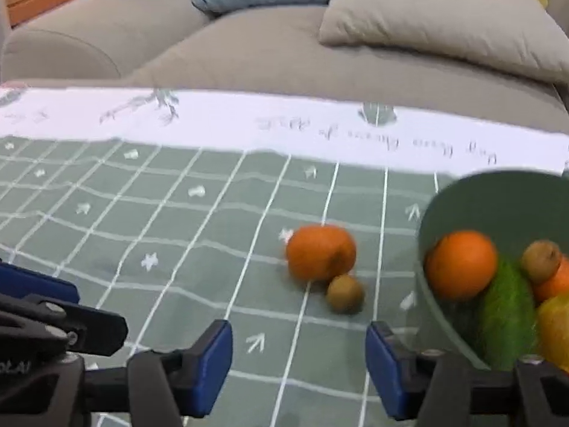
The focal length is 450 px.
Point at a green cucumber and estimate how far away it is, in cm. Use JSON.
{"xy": [506, 312], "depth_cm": 20.8}
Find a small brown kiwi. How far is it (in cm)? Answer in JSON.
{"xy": [346, 292], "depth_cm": 27.8}
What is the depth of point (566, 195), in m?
0.278
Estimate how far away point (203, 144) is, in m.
0.461
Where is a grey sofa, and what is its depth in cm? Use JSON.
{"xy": [367, 70], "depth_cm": 61.7}
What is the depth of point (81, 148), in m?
0.458
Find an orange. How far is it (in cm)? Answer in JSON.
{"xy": [320, 252], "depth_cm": 28.4}
